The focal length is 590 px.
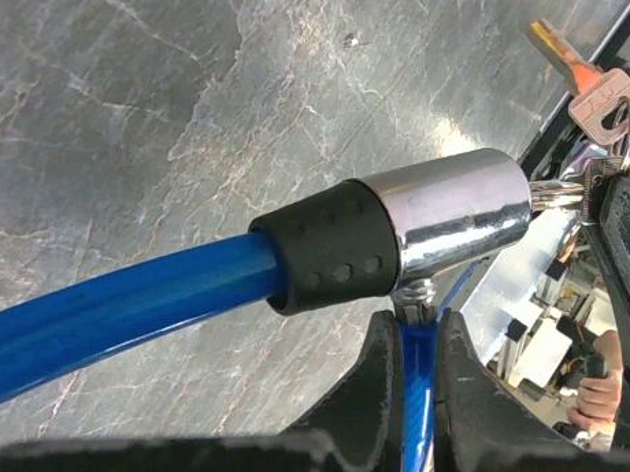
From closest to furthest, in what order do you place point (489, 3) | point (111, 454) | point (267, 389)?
1. point (111, 454)
2. point (489, 3)
3. point (267, 389)

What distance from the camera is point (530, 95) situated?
32.2cm

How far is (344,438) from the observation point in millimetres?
71

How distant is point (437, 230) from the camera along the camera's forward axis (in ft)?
0.37

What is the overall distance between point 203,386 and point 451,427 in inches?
5.65

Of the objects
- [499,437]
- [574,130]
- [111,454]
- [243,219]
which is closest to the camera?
[111,454]

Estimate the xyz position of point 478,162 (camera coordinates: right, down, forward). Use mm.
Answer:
(35, -16, 123)

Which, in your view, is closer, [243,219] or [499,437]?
[499,437]

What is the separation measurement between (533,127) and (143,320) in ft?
1.07

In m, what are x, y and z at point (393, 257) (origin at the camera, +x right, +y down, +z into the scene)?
(0.015, 0.004, 0.110)

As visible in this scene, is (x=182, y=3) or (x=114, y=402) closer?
(x=182, y=3)

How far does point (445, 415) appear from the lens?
0.08m

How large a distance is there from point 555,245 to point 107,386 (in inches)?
28.61

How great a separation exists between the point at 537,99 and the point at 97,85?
0.941 feet

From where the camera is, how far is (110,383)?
0.16 metres

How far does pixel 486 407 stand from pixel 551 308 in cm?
104.3

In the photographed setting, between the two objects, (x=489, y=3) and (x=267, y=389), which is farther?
(x=267, y=389)

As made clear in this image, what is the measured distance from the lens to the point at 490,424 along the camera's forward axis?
74 mm

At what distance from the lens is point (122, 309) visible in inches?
3.54

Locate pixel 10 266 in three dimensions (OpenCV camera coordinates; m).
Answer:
(-0.054, 0.006, 0.120)

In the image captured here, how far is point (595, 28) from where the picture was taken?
35.4cm

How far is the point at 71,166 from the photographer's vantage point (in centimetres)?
11.7
